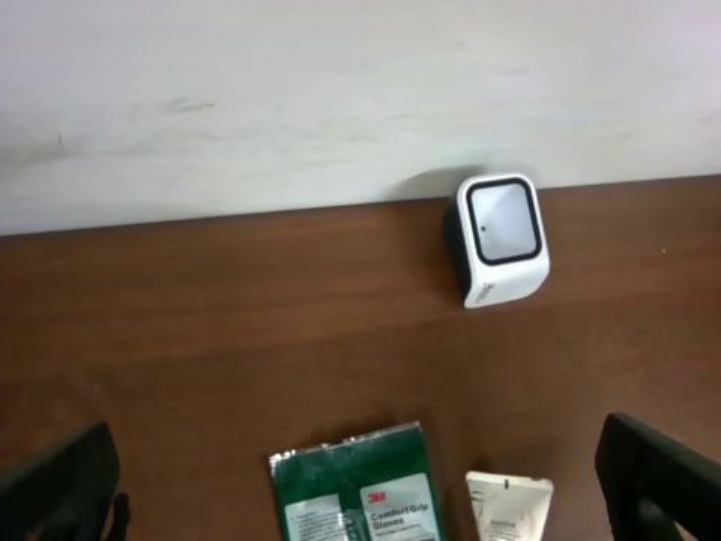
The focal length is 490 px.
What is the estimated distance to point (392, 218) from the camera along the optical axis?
57.3 centimetres

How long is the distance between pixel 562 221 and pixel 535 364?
190 millimetres

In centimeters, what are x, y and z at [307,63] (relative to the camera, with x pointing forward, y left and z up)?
(36.6, 4.0, 15.5)

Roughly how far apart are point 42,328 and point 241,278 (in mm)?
195

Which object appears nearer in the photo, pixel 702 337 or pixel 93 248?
pixel 93 248

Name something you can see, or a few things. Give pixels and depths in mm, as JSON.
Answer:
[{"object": "scanner", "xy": [500, 238], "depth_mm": 496}]

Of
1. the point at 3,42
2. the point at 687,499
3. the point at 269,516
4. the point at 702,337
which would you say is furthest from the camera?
the point at 702,337

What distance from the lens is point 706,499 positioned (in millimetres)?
66

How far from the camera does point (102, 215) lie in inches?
19.96

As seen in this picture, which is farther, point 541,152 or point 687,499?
point 541,152

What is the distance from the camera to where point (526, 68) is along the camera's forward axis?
16.07 inches

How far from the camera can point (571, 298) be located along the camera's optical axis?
0.560 metres

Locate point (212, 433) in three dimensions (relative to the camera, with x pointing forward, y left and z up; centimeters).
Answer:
(45.5, 13.8, -15.3)

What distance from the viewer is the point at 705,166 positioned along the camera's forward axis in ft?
2.094

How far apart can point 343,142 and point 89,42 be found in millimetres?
218

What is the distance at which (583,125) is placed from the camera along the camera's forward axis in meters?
0.501

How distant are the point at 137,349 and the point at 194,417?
0.089m

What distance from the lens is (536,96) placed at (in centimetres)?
44.7
